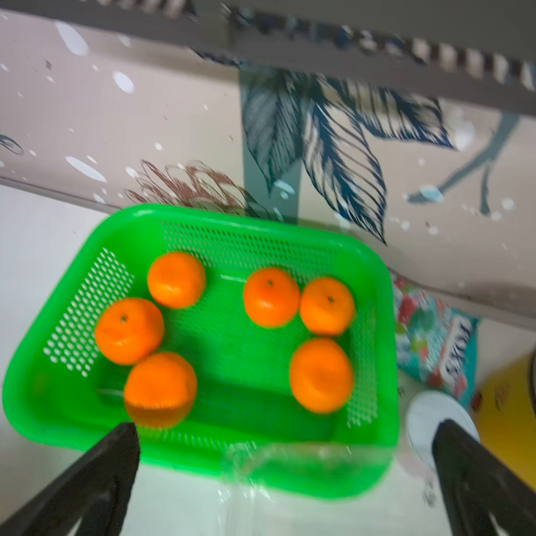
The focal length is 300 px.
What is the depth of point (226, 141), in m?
0.403
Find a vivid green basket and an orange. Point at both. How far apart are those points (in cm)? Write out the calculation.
Vivid green basket: at (64, 384), depth ≈ 32.5 cm
Orange: at (320, 367), depth ≈ 33.8 cm
Difference across the image ≈ 28.0 cm
Depth difference = 33.8 − 32.5 = 1.3 cm
Distance = √(difference across the image² + depth difference²) = √(28.0² + 1.3²) = 28.0 cm
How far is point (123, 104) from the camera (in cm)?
39.9
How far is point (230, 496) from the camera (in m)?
0.323
